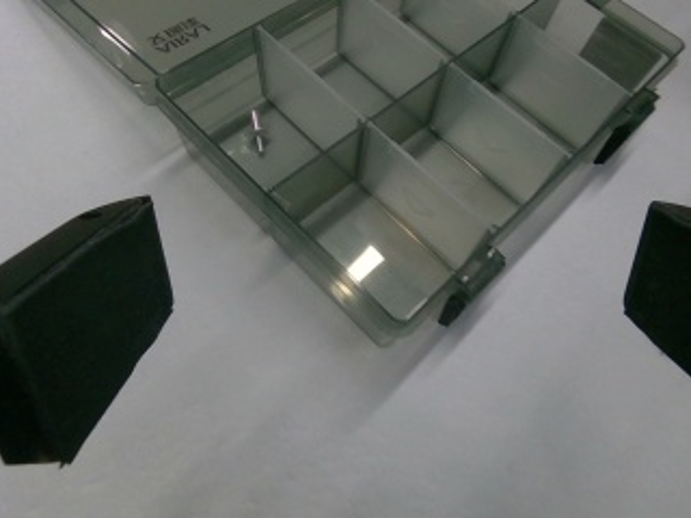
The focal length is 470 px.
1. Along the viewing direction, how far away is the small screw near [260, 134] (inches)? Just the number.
8.4
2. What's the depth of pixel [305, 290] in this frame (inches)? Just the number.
7.5
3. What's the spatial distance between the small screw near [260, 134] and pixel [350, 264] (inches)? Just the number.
2.9
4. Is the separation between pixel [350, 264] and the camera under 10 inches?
Yes
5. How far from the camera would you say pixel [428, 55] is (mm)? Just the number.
197
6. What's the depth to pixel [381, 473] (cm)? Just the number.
16.5
